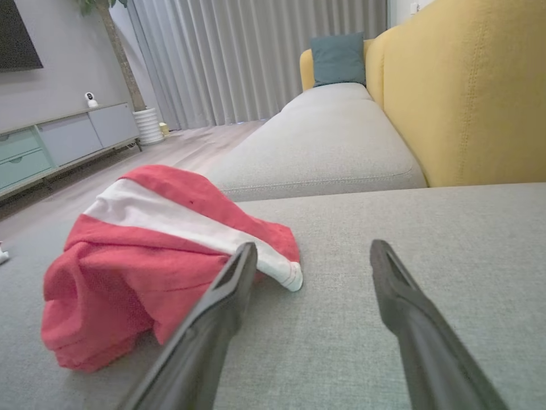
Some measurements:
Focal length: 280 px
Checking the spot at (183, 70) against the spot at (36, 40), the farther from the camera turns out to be the spot at (183, 70).
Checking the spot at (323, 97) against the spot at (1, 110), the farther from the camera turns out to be the spot at (1, 110).
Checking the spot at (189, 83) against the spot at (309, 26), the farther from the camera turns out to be the spot at (189, 83).
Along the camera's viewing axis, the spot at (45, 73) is 2.63 m out.
